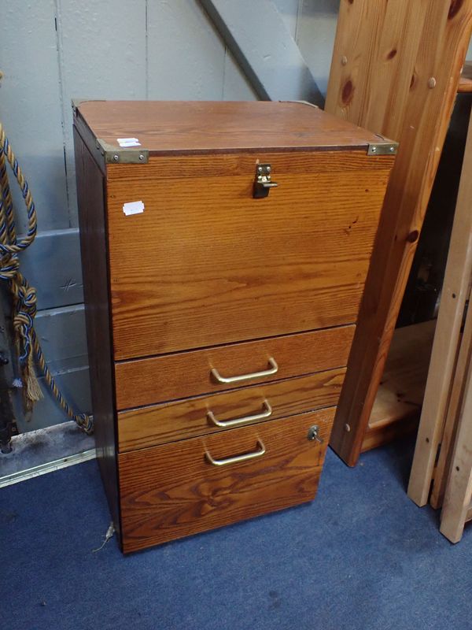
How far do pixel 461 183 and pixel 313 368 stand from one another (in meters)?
0.48

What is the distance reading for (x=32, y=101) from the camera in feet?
3.60

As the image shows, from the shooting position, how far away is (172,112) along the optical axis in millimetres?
970

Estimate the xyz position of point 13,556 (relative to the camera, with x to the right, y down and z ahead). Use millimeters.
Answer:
(-479, 519, 1151)

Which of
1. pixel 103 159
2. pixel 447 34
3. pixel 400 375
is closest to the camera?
pixel 103 159

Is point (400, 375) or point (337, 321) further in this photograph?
point (400, 375)

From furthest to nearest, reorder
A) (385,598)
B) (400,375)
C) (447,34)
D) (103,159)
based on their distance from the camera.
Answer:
(400,375) → (385,598) → (447,34) → (103,159)

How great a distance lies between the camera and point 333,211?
898 millimetres

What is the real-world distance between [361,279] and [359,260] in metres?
0.04

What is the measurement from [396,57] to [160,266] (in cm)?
67

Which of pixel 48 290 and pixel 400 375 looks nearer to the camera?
pixel 48 290

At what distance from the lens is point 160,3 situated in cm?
112

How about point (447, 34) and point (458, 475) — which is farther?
point (458, 475)

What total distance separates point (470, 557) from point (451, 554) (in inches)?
1.6

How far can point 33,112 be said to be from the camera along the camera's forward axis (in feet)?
3.64

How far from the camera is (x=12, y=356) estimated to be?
1324mm

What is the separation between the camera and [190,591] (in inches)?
44.1

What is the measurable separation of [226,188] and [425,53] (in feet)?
1.73

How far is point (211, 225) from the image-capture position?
0.82 metres

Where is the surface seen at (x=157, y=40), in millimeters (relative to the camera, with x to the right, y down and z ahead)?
(-168, -590, 1150)

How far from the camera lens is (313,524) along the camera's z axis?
1286 millimetres

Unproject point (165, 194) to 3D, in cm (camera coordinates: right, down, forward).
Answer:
(-10, -17, 76)

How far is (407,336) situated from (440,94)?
93cm
